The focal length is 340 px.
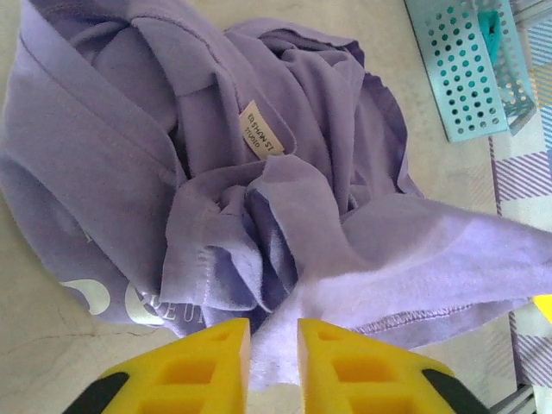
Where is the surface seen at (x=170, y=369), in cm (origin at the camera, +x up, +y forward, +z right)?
(-3.3, 6.9, -2.1)

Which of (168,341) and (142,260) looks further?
(168,341)

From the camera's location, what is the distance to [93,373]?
6.89 inches

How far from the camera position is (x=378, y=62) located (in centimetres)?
41.8

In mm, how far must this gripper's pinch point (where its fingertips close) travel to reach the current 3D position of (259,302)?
86

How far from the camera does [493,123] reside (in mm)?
469

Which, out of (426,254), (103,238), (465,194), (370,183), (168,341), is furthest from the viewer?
(465,194)

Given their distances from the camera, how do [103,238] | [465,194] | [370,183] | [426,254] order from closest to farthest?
[426,254] → [103,238] → [370,183] → [465,194]

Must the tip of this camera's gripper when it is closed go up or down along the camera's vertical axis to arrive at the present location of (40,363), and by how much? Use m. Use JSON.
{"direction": "down", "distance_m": 0.040}

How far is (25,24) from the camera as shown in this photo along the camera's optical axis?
6.08 inches

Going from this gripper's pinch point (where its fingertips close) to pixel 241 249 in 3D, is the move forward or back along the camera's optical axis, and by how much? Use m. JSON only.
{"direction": "forward", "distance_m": 0.072}

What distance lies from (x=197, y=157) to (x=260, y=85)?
72 millimetres

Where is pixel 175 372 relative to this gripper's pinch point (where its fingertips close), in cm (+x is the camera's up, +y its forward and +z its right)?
(0.1, -2.2, -2.1)

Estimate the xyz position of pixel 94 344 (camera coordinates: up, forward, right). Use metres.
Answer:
(-0.072, 0.177, -0.093)

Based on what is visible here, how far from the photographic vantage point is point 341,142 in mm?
239

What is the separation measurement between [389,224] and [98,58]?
0.535 feet

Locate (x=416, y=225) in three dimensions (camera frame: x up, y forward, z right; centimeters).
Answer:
(-0.7, 14.0, 6.0)

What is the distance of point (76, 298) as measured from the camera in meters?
0.171

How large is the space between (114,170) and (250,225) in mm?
71

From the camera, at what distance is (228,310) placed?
18.7 cm

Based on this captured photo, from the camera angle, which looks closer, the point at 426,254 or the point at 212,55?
the point at 426,254

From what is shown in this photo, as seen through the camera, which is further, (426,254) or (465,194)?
(465,194)

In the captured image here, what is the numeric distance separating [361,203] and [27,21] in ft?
0.809

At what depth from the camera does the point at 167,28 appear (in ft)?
0.515

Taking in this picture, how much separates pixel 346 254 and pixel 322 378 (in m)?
0.078

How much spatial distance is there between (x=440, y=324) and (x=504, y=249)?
5.4cm

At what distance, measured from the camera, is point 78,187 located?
0.513 feet
